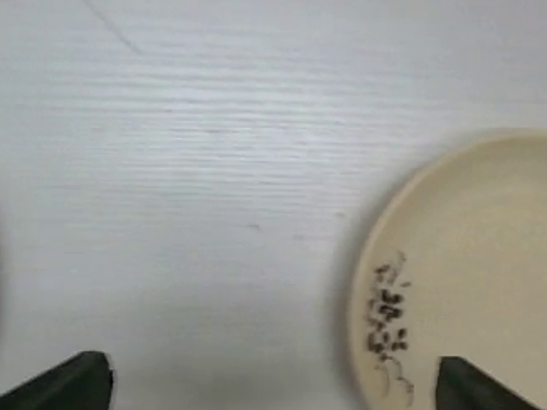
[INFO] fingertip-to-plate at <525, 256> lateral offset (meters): 0.11 right
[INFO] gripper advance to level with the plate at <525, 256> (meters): 0.12
